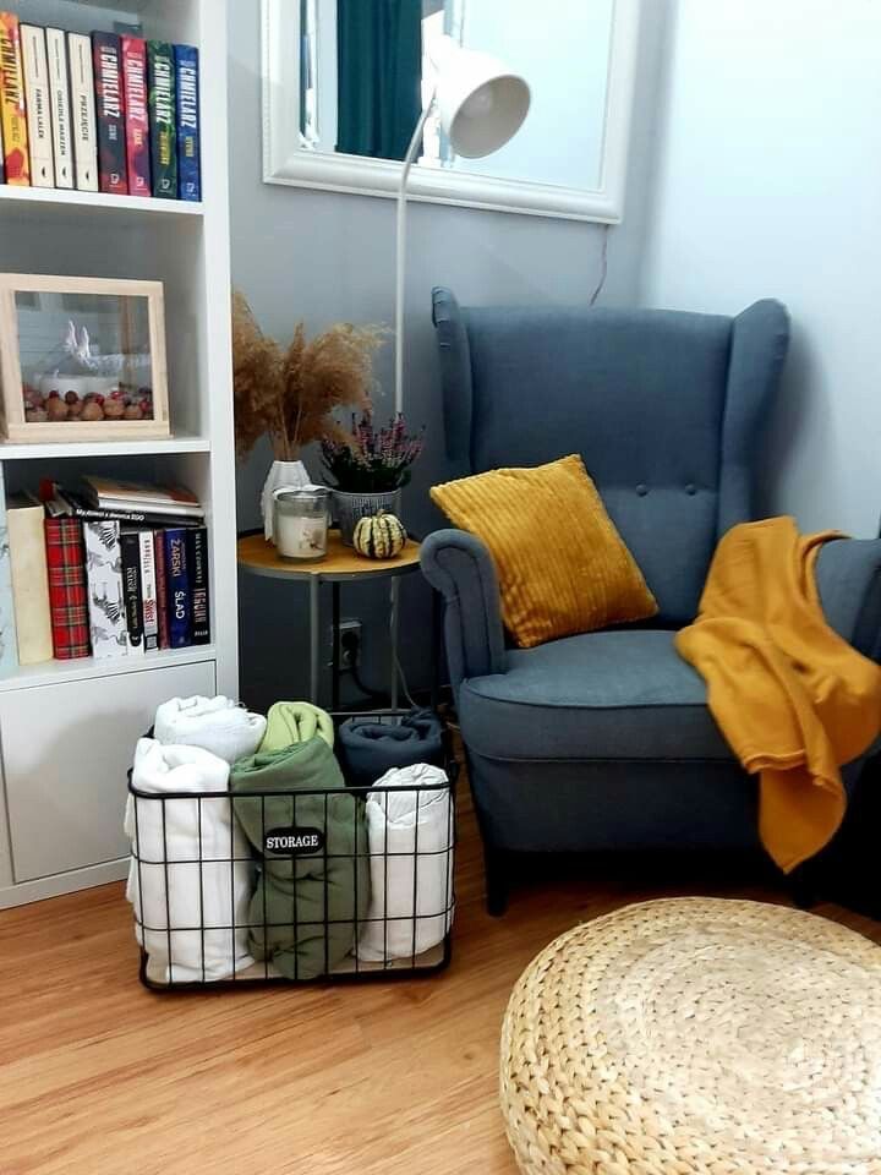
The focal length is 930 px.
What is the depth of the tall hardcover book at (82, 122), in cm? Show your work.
Endpoints: (79, 33), (88, 191)
Real span ≈ 23.0 cm
Apparent span = √((88 − 79)² + (191 − 33)²) = 158 px
Distance = focal length × real span / apparent span = 930 × 23.0 / 158 = 135.4 cm
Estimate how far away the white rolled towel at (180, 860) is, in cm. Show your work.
Endpoints: (180, 745), (187, 984)
Real span ≈ 35.0 cm
Apparent span = √((187 − 180)² + (984 − 745)²) = 239 px
Distance = focal length × real span / apparent span = 930 × 35.0 / 239 = 136.2 cm
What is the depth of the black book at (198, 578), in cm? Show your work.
Endpoints: (197, 526), (201, 644)
Real span ≈ 20.3 cm
Apparent span = √((201 − 197)² + (644 − 526)²) = 118 px
Distance = focal length × real span / apparent span = 930 × 20.3 / 118 = 160.0 cm
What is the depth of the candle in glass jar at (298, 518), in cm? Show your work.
Endpoints: (305, 485), (305, 561)
Real span ≈ 13.7 cm
Apparent span = 561 − 485 = 76 px
Distance = focal length × real span / apparent span = 930 × 13.7 / 76 = 167.6 cm
